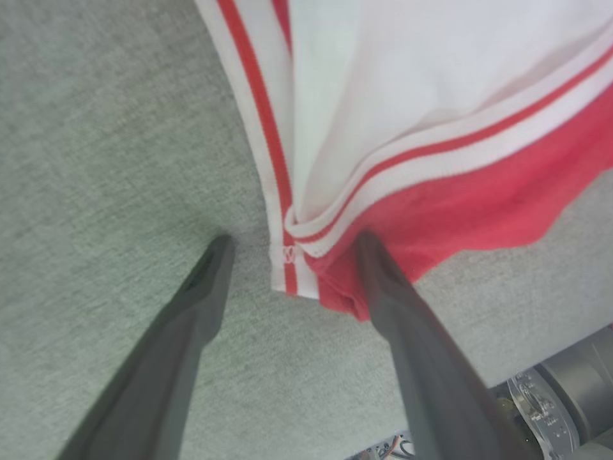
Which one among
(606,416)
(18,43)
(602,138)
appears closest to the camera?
(18,43)

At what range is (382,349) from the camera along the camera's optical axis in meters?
0.13

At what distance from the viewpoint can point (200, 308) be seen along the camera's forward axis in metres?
0.08

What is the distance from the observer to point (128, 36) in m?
0.07

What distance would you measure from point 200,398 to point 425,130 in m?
0.13

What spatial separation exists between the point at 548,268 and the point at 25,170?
182mm

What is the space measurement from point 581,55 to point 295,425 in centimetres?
17.6

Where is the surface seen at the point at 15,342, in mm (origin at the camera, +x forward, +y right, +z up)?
(102, -97, -38)

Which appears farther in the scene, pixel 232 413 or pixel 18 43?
pixel 232 413

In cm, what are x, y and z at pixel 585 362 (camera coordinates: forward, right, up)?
(32.2, 30.3, -14.4)

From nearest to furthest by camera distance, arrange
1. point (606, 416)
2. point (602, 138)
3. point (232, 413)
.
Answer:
point (602, 138) < point (232, 413) < point (606, 416)

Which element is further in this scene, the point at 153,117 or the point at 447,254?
the point at 447,254

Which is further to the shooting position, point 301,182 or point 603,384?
point 603,384

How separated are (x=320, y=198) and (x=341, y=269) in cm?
2.7

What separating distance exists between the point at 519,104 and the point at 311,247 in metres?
0.07

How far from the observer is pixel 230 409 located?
132 millimetres

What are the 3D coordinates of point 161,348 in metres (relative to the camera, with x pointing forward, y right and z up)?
(0.068, -0.031, -0.026)

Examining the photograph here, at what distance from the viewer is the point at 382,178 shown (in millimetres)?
90

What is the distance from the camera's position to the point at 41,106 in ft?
0.24

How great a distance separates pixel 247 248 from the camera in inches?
3.81

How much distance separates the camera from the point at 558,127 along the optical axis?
0.295 feet

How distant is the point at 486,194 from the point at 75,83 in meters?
0.12

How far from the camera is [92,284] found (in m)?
0.10
